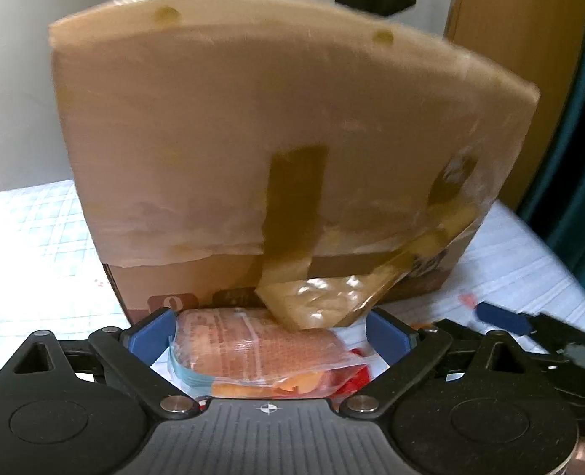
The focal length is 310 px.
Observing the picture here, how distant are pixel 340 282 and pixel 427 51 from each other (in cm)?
14.0

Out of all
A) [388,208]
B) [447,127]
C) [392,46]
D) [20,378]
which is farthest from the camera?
[388,208]

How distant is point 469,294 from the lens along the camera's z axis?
0.300 meters

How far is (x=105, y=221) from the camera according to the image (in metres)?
0.134

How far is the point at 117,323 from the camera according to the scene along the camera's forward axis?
0.226 metres

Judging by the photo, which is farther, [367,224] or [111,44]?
[367,224]

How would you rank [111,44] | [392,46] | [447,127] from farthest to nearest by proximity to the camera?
[447,127], [392,46], [111,44]

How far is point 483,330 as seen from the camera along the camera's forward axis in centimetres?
26.4

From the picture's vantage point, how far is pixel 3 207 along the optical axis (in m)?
0.306

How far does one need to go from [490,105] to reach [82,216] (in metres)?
0.405

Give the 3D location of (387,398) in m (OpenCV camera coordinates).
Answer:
(0.022, 0.036, 0.063)

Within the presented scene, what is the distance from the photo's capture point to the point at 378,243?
19.2 cm

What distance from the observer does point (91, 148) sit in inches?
4.26

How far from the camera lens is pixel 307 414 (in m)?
0.058

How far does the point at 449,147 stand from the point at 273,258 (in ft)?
0.393

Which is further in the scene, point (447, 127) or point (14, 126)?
point (14, 126)

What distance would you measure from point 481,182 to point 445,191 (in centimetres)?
3.5

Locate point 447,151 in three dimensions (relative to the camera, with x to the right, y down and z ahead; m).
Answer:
(0.089, -0.048, 0.160)

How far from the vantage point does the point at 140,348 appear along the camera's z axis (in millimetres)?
95

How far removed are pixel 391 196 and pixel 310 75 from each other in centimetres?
8.6

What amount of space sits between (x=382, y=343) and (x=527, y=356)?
5.8 centimetres

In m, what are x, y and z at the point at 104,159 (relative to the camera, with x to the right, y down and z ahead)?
(-0.079, -0.033, 0.113)

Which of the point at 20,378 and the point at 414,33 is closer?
the point at 20,378
